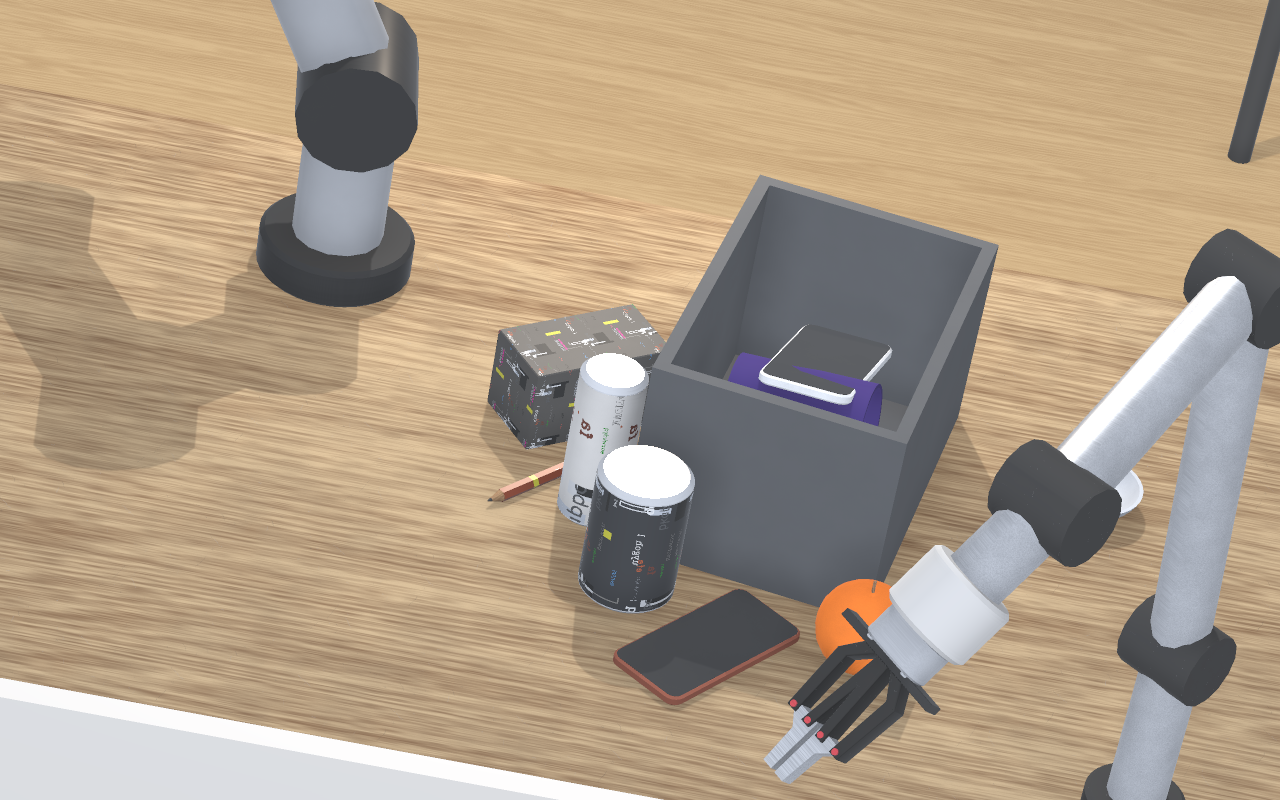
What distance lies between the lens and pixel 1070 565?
2.908m

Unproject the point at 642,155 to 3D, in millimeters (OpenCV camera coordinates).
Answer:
(3, -281, 5331)

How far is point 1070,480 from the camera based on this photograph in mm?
2892

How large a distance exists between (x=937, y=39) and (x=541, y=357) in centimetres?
210.3

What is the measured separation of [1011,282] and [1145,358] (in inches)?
37.84

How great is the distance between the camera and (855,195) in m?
5.331

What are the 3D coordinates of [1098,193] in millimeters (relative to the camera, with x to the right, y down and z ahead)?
(536, -241, 5414)

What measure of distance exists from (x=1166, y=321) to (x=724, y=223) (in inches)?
15.17

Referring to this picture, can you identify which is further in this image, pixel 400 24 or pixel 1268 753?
pixel 400 24

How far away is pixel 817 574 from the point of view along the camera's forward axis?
3.526 meters

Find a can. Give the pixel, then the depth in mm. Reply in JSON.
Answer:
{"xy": [636, 529], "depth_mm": 3449}

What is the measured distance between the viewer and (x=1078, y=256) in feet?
17.380

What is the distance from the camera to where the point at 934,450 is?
144.26 inches

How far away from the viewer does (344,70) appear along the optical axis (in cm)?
364.6

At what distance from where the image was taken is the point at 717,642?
3475mm

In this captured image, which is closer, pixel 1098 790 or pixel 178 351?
pixel 1098 790

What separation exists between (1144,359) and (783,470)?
54.4 cm
